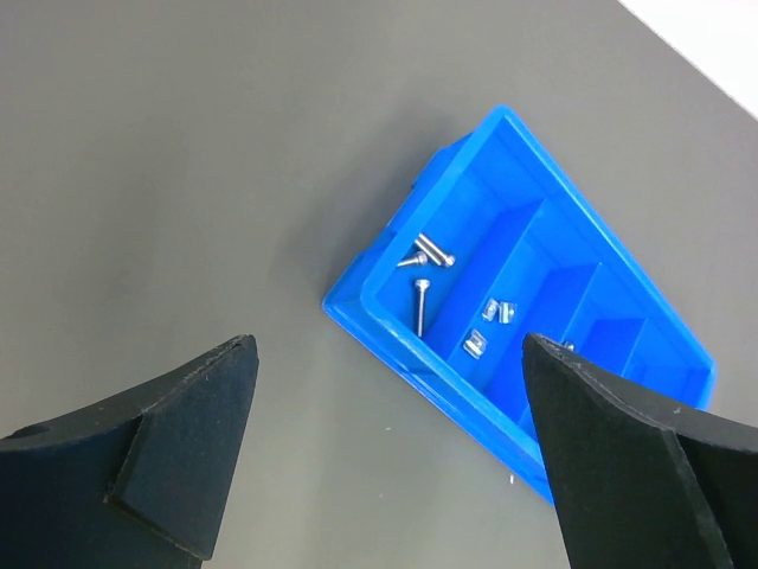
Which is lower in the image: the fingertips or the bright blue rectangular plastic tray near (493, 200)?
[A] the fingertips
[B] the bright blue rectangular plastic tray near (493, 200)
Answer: [A] the fingertips
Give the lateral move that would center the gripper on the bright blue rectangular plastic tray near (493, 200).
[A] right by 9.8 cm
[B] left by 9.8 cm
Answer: [A] right by 9.8 cm
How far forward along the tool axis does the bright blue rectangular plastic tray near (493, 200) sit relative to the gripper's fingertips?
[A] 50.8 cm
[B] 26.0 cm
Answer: [B] 26.0 cm
